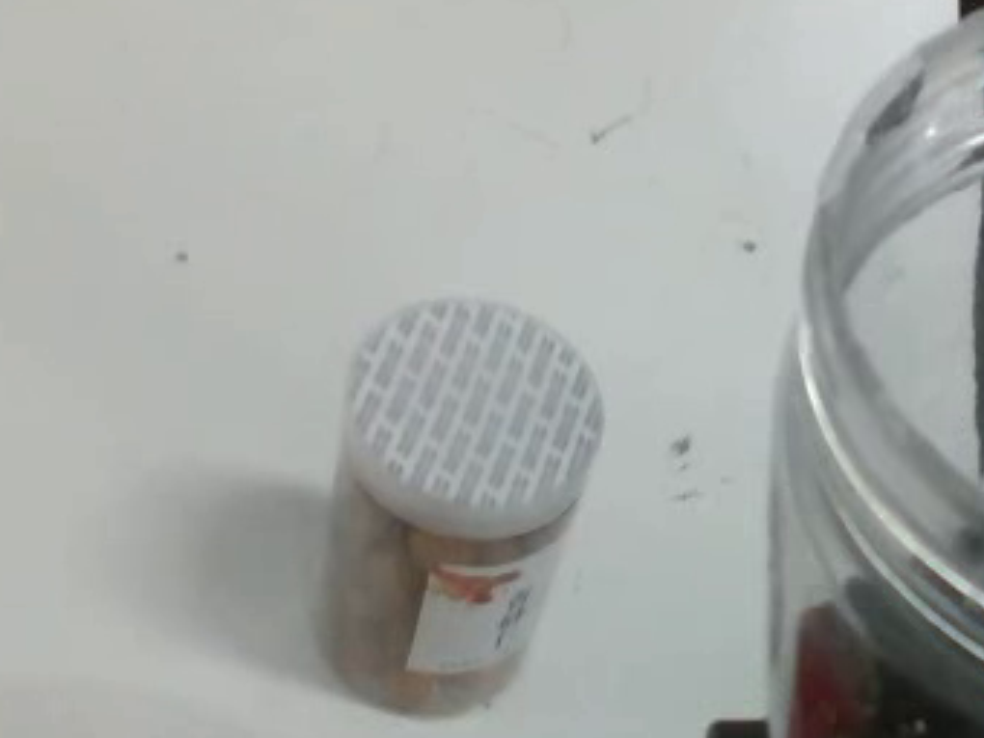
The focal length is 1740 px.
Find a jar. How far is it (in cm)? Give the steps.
Pixel: (470, 403)
Opposite edges: (337, 493), (567, 521)
Apparent size = √((567 - 337)² + (521 - 493)²) = 232 px
True size ≈ 5.8 cm
Depth = focal length · true size / apparent size = 1740 · 5.8 / 232 = 43.5 cm
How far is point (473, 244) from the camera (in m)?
0.62
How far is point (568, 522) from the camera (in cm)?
46.0
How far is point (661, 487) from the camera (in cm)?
58.7
